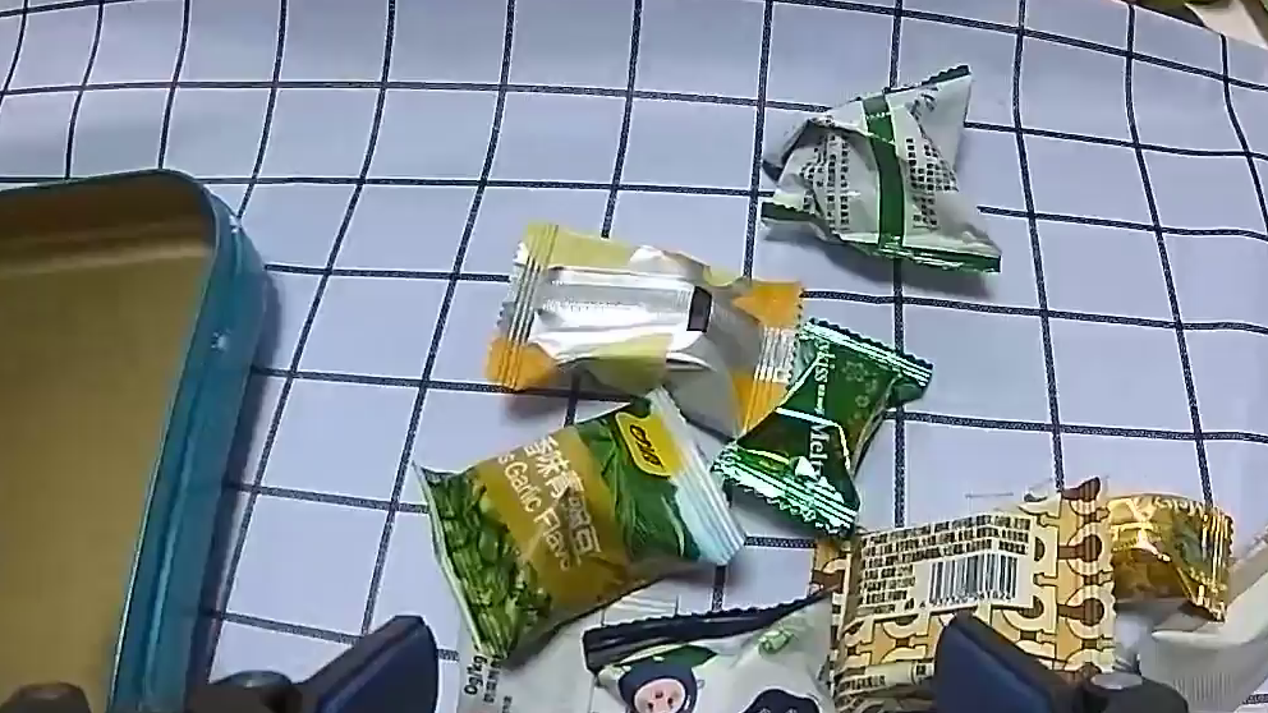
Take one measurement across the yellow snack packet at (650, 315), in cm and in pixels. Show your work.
Physical size ≈ 4.0 cm
Edge pixels: (632, 396), (666, 251)
Apparent size = √((666 - 632)² + (396 - 251)²) = 149 px
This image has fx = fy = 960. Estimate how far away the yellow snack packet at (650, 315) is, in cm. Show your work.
Depth = focal length · physical size / apparent size = 960 · 4.0 / 149 = 25.8 cm
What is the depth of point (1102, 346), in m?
0.245
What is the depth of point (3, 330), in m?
0.264
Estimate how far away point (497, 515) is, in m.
0.199
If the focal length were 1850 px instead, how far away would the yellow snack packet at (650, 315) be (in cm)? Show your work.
Depth = focal length · physical size / apparent size = 1850 · 4.0 / 149 = 49.7 cm
